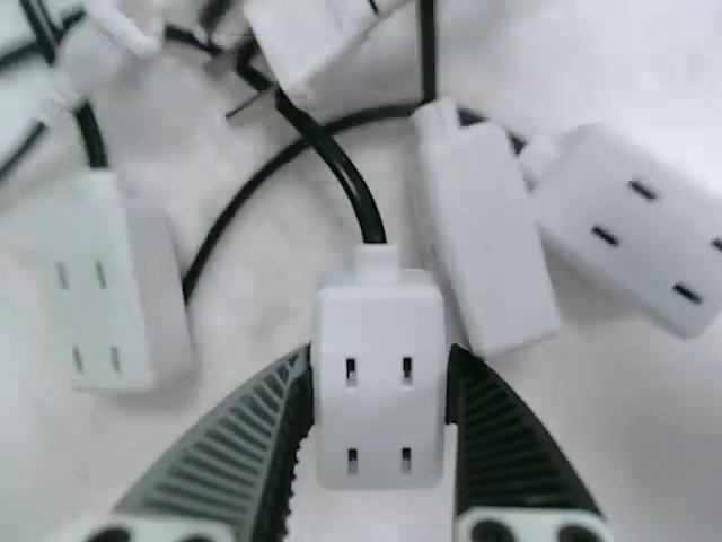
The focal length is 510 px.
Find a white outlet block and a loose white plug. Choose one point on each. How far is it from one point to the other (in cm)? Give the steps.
White outlet block: pixel (378, 400), depth ≈ 10.9 cm
Loose white plug: pixel (299, 46), depth ≈ 10.8 cm
Offset across the image ≈ 7.6 cm
Depth offset = 10.9 - 10.8 = 0.1 cm
Distance = sqrt(offset across the image^2 + depth offset^2) = sqrt(7.6^2 + 0.1^2) = 7.6 cm
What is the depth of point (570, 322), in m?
0.131
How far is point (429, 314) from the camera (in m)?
0.106
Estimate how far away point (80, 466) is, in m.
0.158
